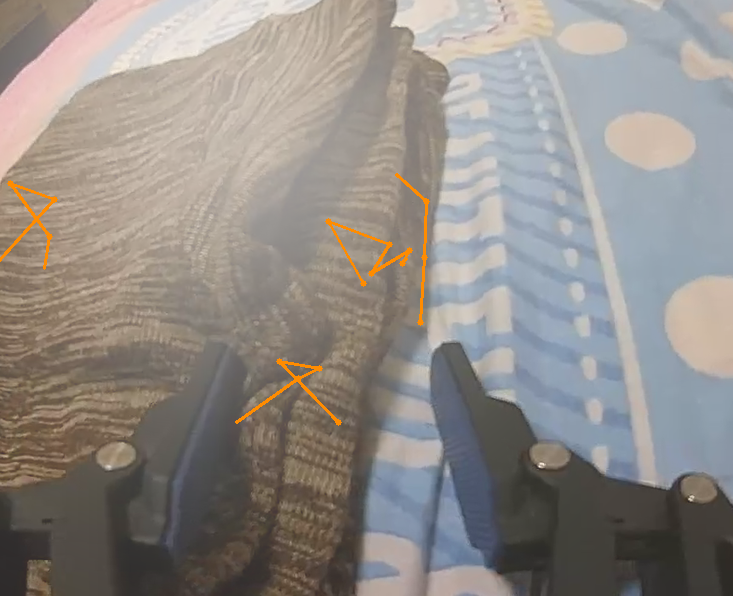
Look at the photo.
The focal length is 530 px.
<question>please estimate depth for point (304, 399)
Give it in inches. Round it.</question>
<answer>4</answer>
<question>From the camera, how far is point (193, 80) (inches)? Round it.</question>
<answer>8</answer>
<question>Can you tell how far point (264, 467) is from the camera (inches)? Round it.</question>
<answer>4</answer>
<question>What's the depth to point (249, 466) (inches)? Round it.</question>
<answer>4</answer>
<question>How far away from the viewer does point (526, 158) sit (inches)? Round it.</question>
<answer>6</answer>
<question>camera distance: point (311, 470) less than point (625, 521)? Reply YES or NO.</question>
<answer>NO.</answer>
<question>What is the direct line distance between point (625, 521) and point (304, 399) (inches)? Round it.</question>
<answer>3</answer>
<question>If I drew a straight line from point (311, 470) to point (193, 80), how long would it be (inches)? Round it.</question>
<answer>7</answer>
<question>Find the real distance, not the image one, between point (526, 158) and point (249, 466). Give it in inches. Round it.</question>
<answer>5</answer>
